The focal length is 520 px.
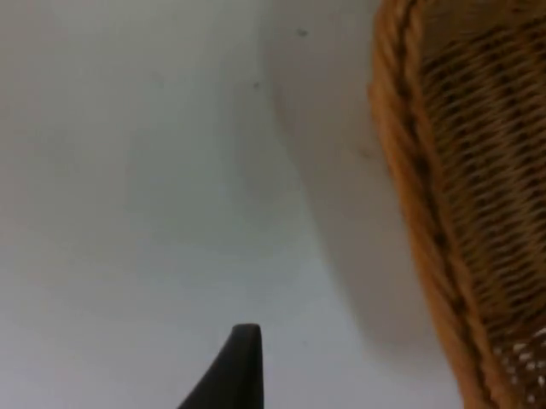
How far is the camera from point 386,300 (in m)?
0.253

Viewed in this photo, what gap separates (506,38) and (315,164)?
0.103 metres

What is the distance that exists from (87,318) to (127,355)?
0.91 inches

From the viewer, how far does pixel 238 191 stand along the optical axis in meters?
0.232

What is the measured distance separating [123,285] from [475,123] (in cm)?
17.0

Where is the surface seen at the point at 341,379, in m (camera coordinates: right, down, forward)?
(0.031, 0.078, 0.248)

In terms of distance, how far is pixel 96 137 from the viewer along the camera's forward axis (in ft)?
0.708

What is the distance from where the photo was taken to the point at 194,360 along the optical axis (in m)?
0.229

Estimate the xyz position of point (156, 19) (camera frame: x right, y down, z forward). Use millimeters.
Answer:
(-50, -82, 221)

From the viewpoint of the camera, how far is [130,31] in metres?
0.218

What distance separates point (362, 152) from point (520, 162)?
0.239 feet

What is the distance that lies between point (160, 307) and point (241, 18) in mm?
130

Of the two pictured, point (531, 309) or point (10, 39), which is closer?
point (10, 39)

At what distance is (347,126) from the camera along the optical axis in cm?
24.5

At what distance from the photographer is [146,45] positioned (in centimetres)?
22.0

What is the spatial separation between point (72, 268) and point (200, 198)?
0.195 feet

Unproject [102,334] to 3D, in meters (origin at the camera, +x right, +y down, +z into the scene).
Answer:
(-0.072, 0.050, 0.219)

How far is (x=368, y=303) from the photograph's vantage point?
9.85 inches

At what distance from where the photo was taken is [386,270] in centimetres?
25.3
